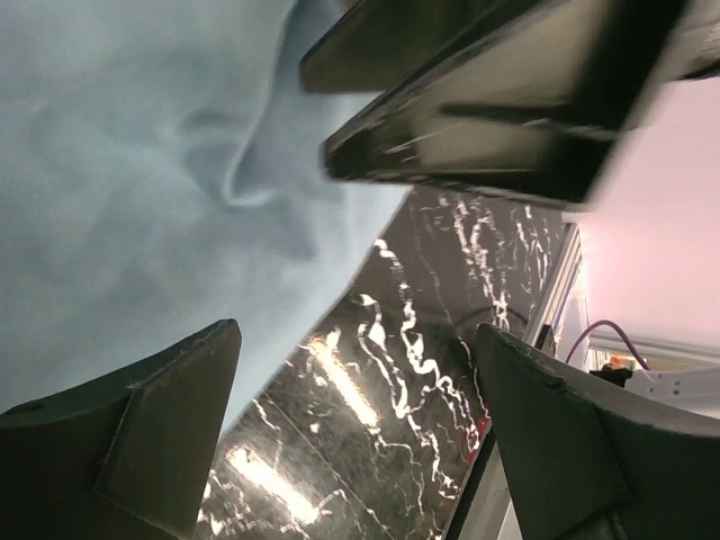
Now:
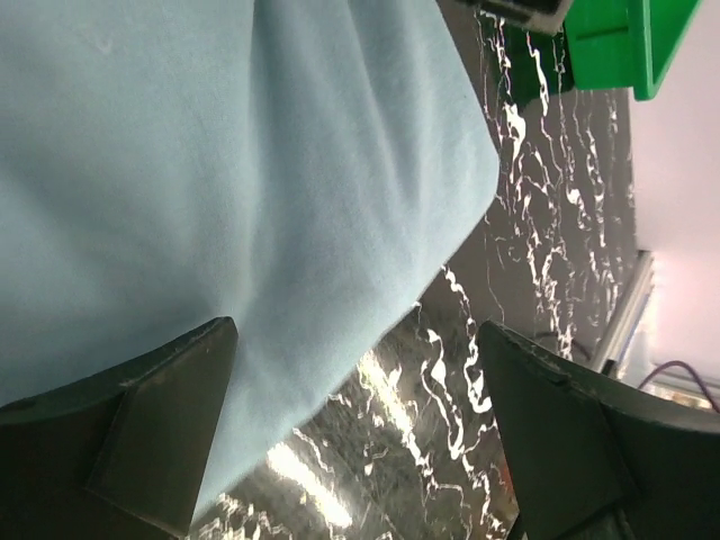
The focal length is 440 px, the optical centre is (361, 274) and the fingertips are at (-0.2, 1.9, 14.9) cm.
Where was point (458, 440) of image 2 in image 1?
[402, 400]
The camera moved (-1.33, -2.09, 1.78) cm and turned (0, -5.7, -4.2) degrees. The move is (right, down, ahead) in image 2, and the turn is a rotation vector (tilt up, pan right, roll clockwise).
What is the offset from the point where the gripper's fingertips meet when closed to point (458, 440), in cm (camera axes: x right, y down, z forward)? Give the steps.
Same point in image 1: (402, 400)
Lens distortion: small
Without the rotation = (402, 400) rotated by (0, 5.7, 4.2) degrees = (437, 406)
Disparity in y = 406 - 440 = -34 px
Pixels from centre = 406 - 274 = 132 px
Depth = (focal length × move down - pixels from centre × move ahead) / disparity = (440 × (-2.09) - 132 × 1.78) / (-34) = (-919.6 - 234.96) / (-34) = -1154.56 / (-34) = 34.0 cm
Right of the camera ≈ 7.6 cm
Down from the camera ≈ 13.0 cm
Offset = (right, down, depth) - fingertips = (7.6, 13.0, 34.0) - (-0.2, 1.9, 14.9) = (7.8, 11.1, 19.1) cm
Would the fingertips close on that exact spot? no
